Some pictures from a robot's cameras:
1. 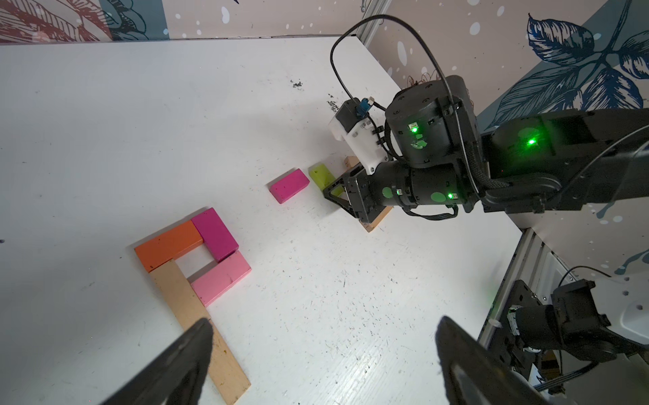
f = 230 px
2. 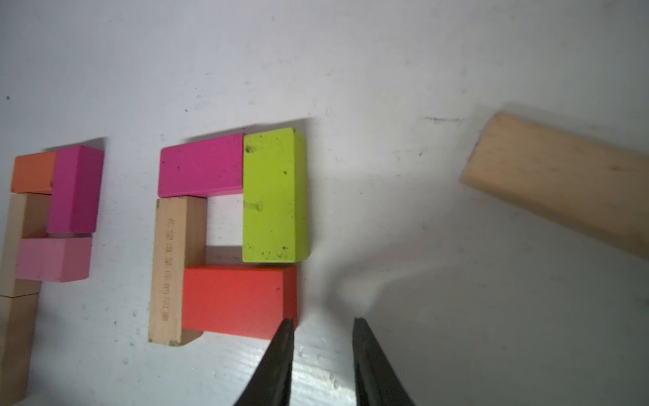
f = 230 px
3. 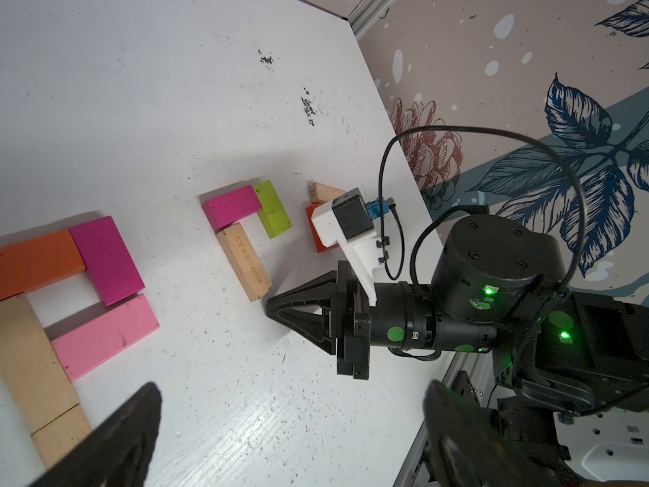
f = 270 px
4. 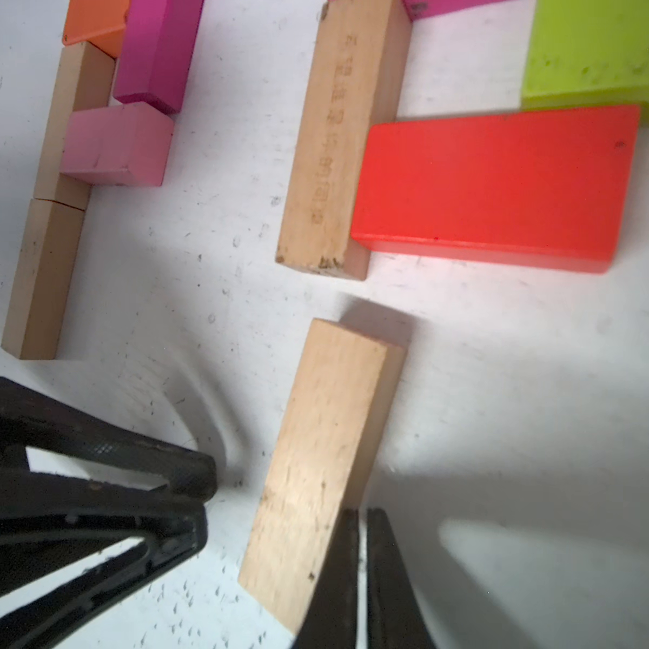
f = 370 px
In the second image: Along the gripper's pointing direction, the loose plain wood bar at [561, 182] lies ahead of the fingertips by 1.0 centimeters.
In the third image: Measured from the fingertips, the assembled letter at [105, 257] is 18.1 centimeters away.
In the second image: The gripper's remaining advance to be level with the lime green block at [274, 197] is 3.6 centimeters.
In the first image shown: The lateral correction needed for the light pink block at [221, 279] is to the left.
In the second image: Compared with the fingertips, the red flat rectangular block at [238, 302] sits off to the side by 4.2 centimeters to the left.
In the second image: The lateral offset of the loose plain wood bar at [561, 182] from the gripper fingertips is 8.1 centimeters to the right.
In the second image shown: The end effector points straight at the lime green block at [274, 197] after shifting 2.4 centimeters to the left and 4.0 centimeters up.
